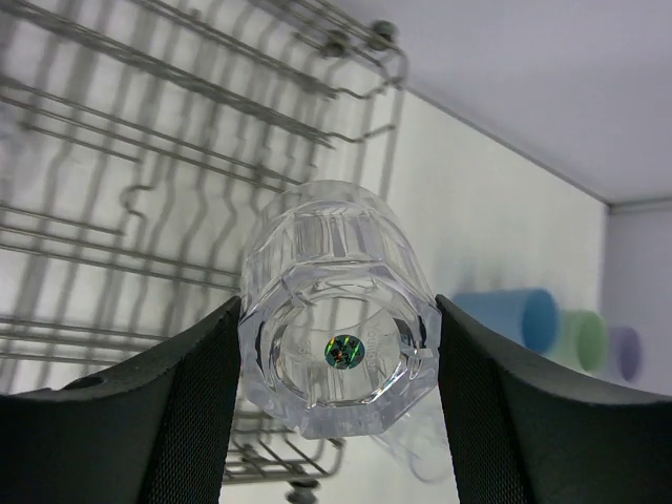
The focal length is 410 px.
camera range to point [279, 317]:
13 cm
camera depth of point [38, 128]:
34 cm
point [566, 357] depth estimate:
54 cm
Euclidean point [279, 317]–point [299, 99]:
40 cm
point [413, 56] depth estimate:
50 cm
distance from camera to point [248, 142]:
44 cm
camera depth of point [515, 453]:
8 cm
